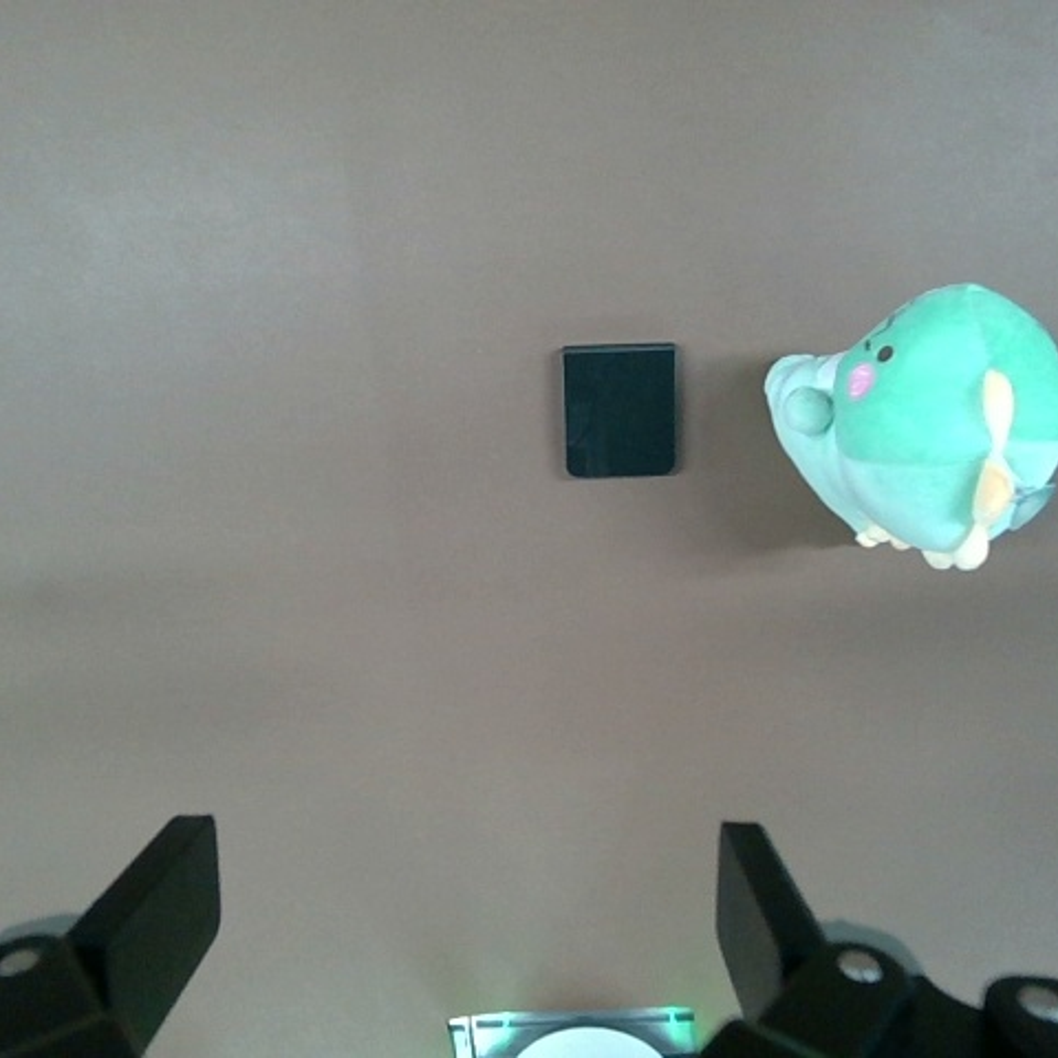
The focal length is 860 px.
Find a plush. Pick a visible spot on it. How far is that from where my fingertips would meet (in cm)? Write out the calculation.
Where the fingertips would meet: pixel (476, 843), depth ~ 16.4 cm
Plush: pixel (931, 430), depth ~ 37.7 cm
Forward = object depth - fingertip depth = 37.7 - 16.4 = 21.3 cm
Right of the fingertips ~ 18.8 cm
Down from the fingertips ~ -10.5 cm
Total distance = sqrt(forward**2 + right**2 + down**2) = sqrt(21.3**2 + 18.8**2 + (-10.5)**2) = 30.3 cm
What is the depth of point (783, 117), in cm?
50.8
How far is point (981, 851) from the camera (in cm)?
62.1
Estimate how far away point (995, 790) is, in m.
0.609
